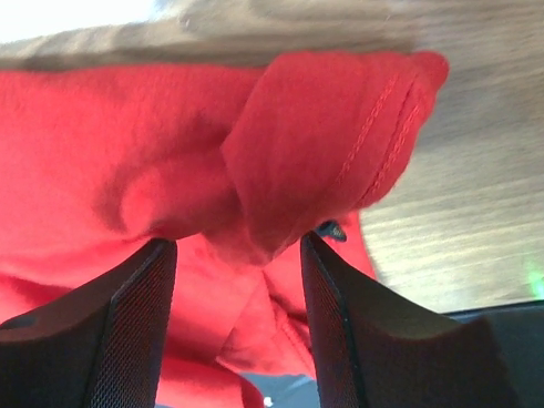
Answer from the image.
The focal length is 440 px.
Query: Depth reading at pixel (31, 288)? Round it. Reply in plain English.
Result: Its depth is about 0.18 m.
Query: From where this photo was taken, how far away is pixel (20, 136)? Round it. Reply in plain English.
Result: I'd say 0.12 m.
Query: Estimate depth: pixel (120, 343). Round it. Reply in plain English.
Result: About 0.09 m from the camera.
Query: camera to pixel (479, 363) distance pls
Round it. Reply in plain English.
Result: It's roughly 0.04 m from the lens.
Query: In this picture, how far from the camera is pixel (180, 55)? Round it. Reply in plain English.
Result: Somewhere near 0.12 m.
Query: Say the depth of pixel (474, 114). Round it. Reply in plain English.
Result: I'd estimate 0.14 m.
